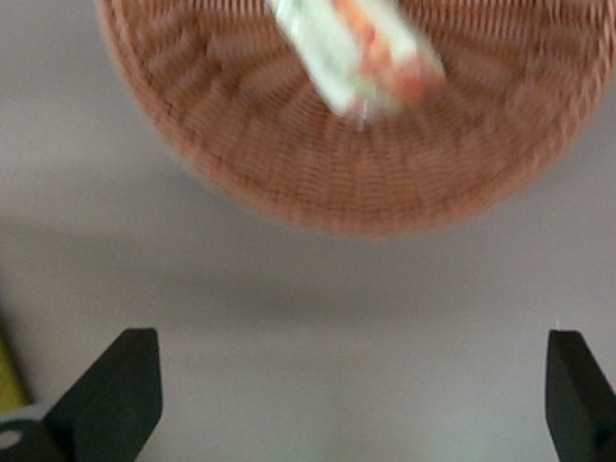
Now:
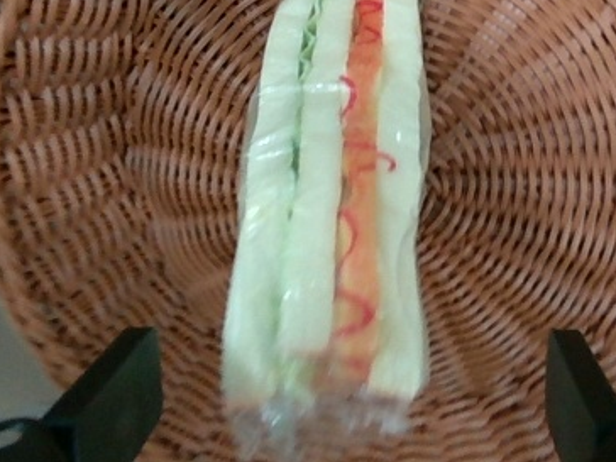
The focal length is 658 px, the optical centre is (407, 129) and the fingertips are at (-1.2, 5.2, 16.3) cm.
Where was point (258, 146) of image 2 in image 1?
[280, 7]
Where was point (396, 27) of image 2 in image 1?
out of view
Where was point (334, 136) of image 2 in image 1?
out of view
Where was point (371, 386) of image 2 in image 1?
[395, 62]
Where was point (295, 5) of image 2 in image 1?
out of view
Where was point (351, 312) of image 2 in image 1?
[365, 36]
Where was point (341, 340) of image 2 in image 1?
[368, 50]
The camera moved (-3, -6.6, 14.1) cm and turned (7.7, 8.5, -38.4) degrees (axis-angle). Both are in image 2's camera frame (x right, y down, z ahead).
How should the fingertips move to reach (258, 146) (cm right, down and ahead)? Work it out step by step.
Same point in image 1: (280, 7)
Lens distortion: small
Corrected for the turn = (280, 7) rotated by (-7.7, -8.5, 38.4) degrees = (264, 4)
Shift in y = 4 - 146 = -142 px
Pixels from centre = 4 - 129 = -125 px
Depth = (focal length * move down - pixels from centre * move ahead) / shift = (658 * (-6.6) - (-125) * 14.1) / (-142) = (-4342.8 - (-1762.5)) / (-142) = -2580.3 / (-142) = 18.2 cm
Right of the camera = (x - centre x) * depth / focal length = (258 - 407) * 18.2 / 658 = -4.1 cm
Down from the camera = (y - centre y) * depth / focal length = (146 - 129) * 18.2 / 658 = 0.5 cm
Offset = (right, down, depth) - fingertips = (-4.1, 0.5, 18.2) - (-1.2, 5.2, 16.3) = (-2.9, -4.7, 1.9) cm
Between the fingers? no
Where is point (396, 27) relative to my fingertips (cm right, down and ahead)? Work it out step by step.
Same point in image 1: out of view, so can't triangulate
Depth ≈ 20.7 cm
Right of the camera = (x - centre x) * depth / focal length = (396 - 407) * 20.7 / 658 = -0.3 cm
Down from the camera = (y - centre y) * depth / focal length = (27 - 129) * 20.7 / 658 = -3.2 cm
Offset = (right, down, depth) - fingertips = (-0.3, -3.2, 20.7) - (-1.2, 5.2, 16.3) = (0.9, -8.4, 4.4) cm
Between the fingers? no
